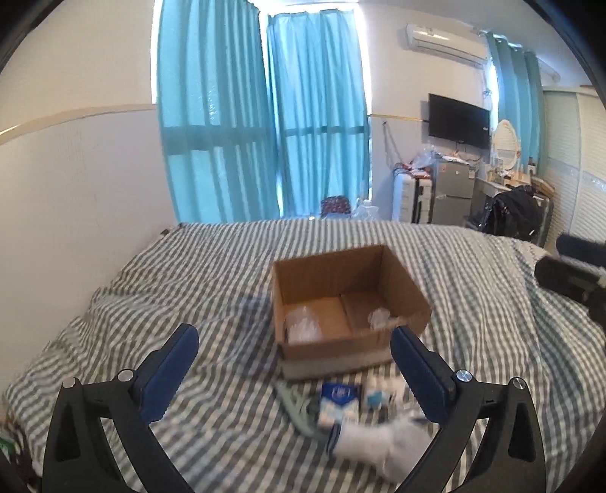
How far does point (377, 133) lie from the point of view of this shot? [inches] 73.4 in, roughly.
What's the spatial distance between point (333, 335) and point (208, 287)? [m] Roughly 0.302 m.
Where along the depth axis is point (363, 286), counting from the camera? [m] 0.464 m.
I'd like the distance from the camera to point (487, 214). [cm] Roughly 104.8 cm.
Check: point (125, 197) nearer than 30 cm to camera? no
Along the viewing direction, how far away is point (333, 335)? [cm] That's 38.6 cm.
